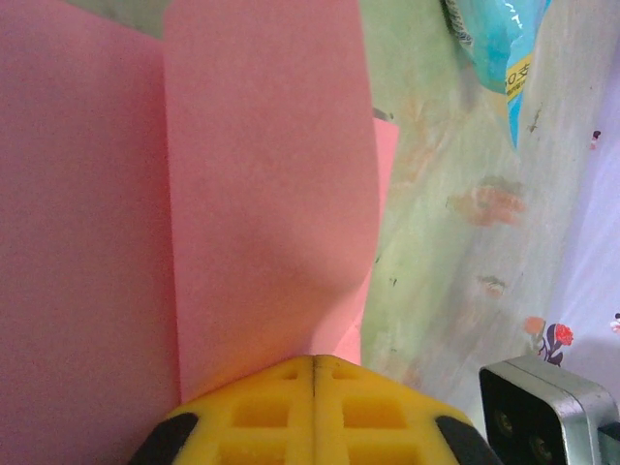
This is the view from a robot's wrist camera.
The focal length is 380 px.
Operator: how much do we translate the arm in the plane normal to the approach direction to target the paper located at (274, 170)
A rough figure will do. Spell it out.
Robot: One centimetre to the left, then five centimetres up
Operator: how much do we translate the arm in the plane normal to the approach direction to target the light-blue packet located at (496, 31)
A rough figure will do. Spell it out.
Robot: Five centimetres to the right, then seven centimetres up
Operator: Ignoring left-right and up-down, how far ahead of the fingers along the gripper's axis is the light-blue packet located at (496, 31)? A rough figure will do. Spell it out.
Robot: Five centimetres
Operator: i need the depth for the paper located at (274, 170)
A rough figure will do. Spell it out.
Robot: Seven centimetres
